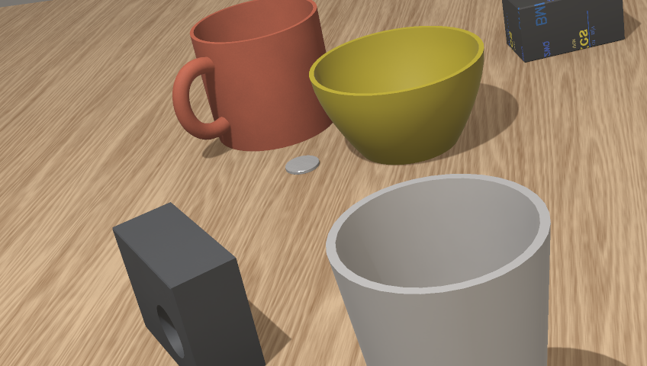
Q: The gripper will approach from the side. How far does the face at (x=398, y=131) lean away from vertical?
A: 22°
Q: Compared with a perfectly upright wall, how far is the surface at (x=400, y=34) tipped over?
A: 6°
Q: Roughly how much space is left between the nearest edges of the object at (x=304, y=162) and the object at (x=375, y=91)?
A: 2.1 cm
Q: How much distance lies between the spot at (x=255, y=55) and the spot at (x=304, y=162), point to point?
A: 6.8 cm
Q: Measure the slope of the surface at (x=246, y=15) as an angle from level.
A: 90°
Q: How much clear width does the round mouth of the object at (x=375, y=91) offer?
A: 9.3 cm
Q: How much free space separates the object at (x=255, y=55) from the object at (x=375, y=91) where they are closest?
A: 1.2 cm
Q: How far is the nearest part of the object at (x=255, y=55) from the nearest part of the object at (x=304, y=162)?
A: 2.2 cm
